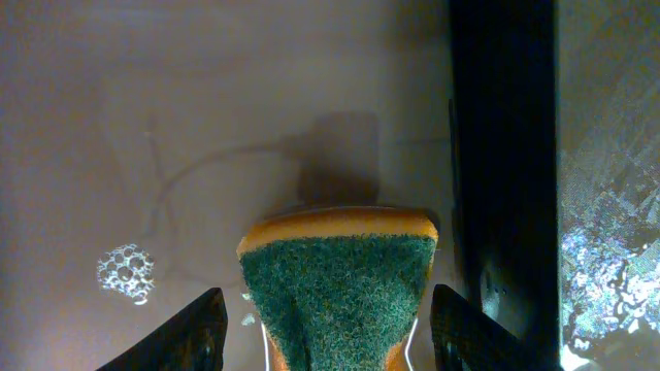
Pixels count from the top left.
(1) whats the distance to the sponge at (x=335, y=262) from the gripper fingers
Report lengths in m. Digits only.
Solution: 0.018
